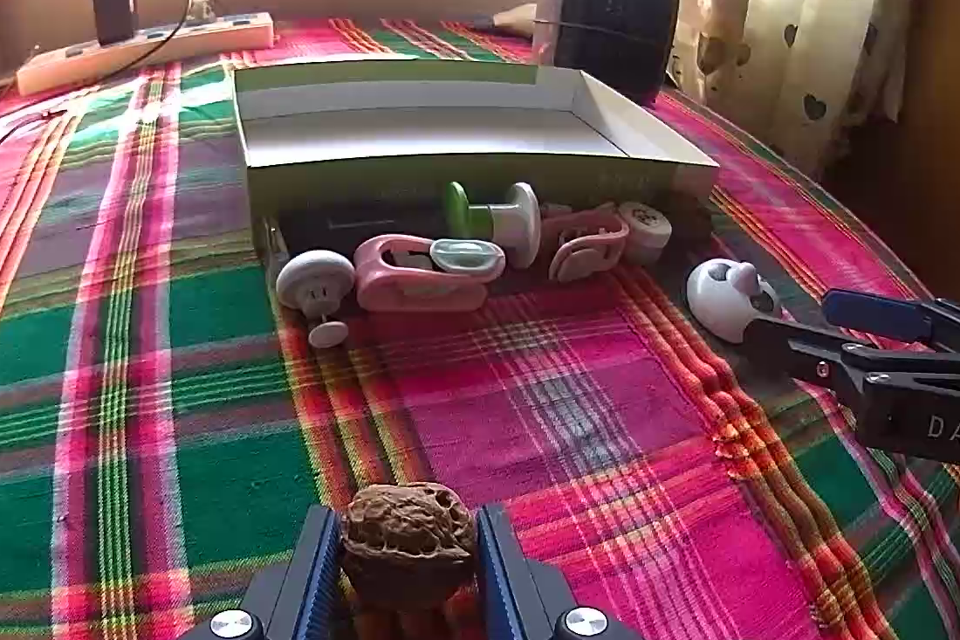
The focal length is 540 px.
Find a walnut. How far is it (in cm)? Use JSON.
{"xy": [406, 537], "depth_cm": 10.1}
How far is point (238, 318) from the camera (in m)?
0.177
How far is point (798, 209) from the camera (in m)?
0.311
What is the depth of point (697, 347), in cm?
18.9
